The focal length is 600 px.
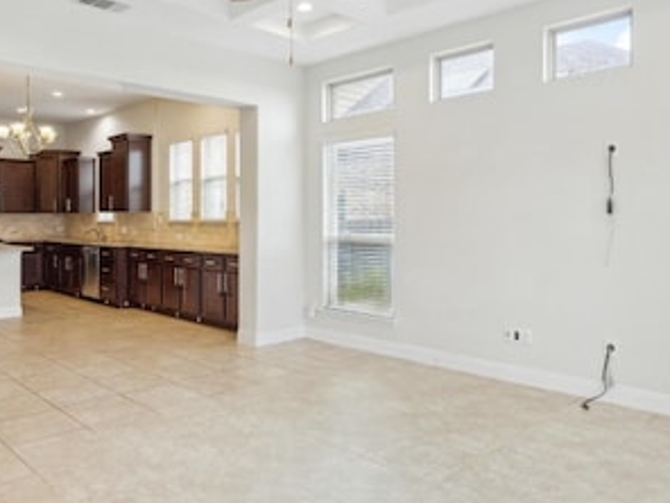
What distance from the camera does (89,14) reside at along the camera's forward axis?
445cm

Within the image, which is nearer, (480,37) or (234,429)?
(234,429)

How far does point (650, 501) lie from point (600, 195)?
7.30 feet

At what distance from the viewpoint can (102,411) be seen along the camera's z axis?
395 cm

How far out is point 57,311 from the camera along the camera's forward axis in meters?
8.06

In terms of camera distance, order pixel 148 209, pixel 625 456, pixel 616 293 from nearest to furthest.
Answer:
pixel 625 456
pixel 616 293
pixel 148 209

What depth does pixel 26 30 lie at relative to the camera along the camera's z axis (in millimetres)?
4090

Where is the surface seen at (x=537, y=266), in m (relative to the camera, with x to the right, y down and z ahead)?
(1.53, 0.10, 4.91)

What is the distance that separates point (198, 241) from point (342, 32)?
4186 mm

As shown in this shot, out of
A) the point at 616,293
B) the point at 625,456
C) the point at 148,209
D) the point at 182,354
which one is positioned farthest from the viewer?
the point at 148,209

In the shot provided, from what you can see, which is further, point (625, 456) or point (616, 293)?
point (616, 293)

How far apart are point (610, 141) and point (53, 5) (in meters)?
4.22

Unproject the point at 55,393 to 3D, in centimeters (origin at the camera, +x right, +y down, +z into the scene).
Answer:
(-211, 106, 429)

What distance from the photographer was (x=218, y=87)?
5.57 m

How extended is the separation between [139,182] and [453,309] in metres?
5.55

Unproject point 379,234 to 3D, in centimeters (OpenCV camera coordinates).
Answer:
(39, -18, 603)

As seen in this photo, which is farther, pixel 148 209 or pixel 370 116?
pixel 148 209

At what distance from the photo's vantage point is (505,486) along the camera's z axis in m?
3.15

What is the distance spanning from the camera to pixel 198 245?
27.8 feet

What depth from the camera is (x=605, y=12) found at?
14.9 ft

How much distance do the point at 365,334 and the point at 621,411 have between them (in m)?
2.37

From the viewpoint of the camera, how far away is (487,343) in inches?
206

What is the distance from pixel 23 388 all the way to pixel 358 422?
2564 mm
